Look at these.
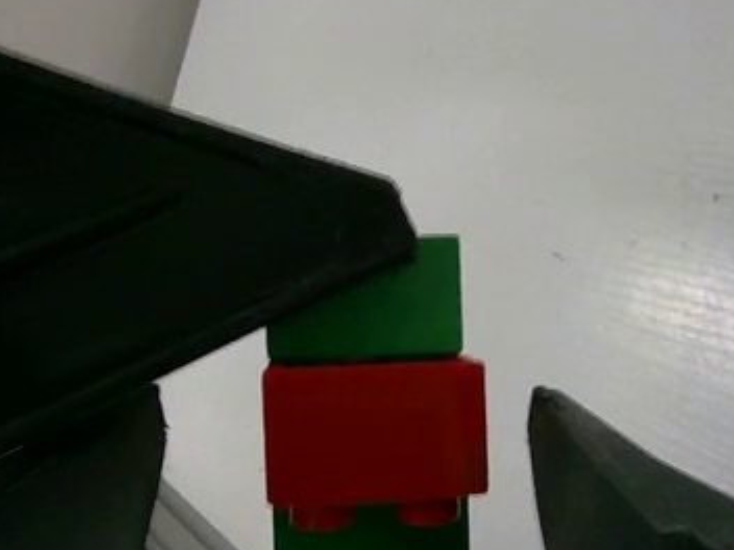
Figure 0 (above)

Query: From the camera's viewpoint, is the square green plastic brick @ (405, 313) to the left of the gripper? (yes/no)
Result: no
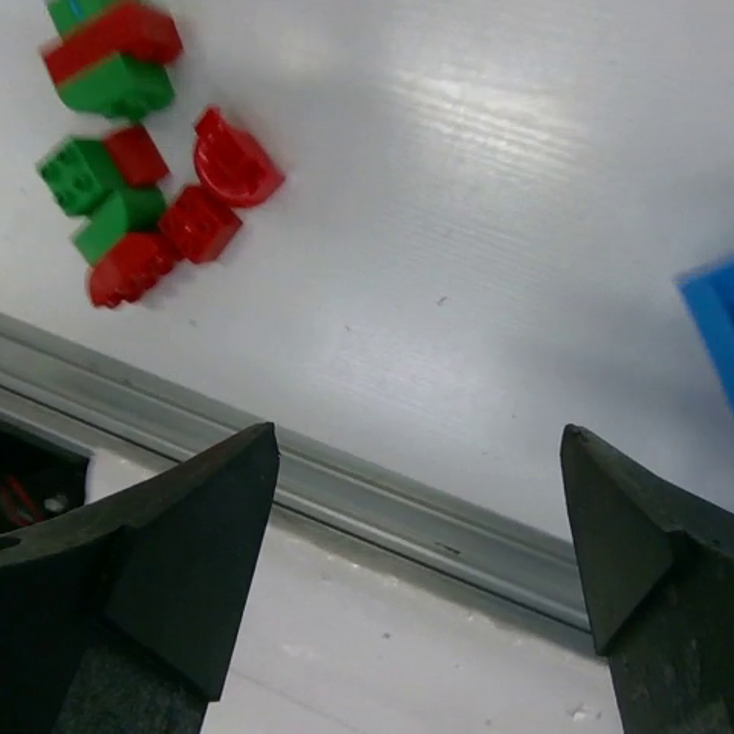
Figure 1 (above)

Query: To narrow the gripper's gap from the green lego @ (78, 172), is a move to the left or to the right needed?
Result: left
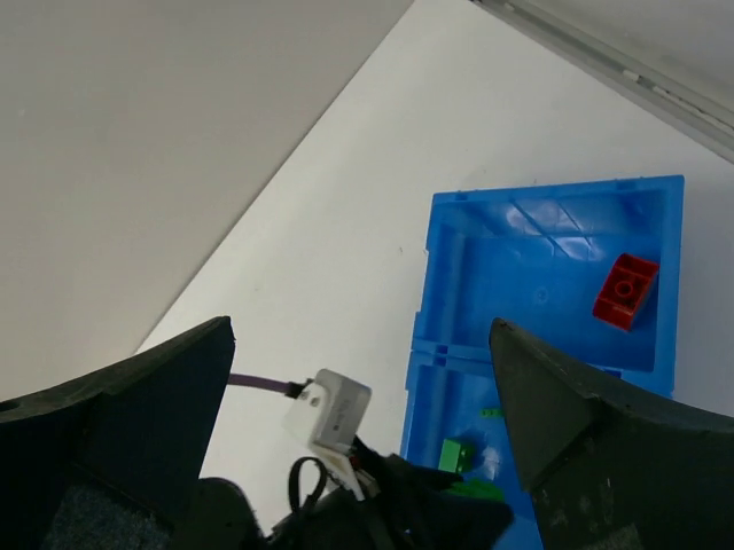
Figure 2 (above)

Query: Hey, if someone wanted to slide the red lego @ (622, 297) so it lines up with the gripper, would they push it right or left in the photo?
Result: left
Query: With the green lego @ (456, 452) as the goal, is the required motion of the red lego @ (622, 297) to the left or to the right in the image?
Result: left
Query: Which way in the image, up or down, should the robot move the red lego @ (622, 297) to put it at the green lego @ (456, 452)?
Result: down
